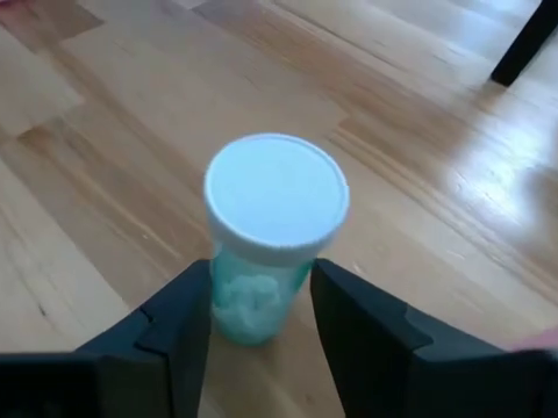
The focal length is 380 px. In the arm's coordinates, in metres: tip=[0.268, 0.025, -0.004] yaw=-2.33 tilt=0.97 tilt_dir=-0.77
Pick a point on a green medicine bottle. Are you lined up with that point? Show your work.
Green medicine bottle: pixel (272, 250)
Spot straight below the gripper: (267, 273)
Offset right in the picture: about -0.002 m
Offset up in the picture: about -0.013 m (measured in the arm's xy plane; from this camera angle, the point appears above the landing spot)
Picture right, in the arm's axes = (cos(yaw), sin(yaw)) = (cos(-2.33), sin(-2.33)) = (-0.688, -0.725)
Picture up, in the arm's axes = (-sin(yaw), cos(yaw)) = (0.725, -0.688)
Move = offset right * picture right + offset up * picture up = -0.002 * (-0.688, -0.725) + (-0.013) * (0.725, -0.688) = (-0.008, 0.010) m
New position = tip + move = (0.268, 0.025) + (-0.008, 0.010) = (0.260, 0.035) m
Length of the move = sqrt((-0.008)^2 + 0.010^2) = 0.013 m
Lined up (within 0.02 m)? 0.013 < 0.02, so yes
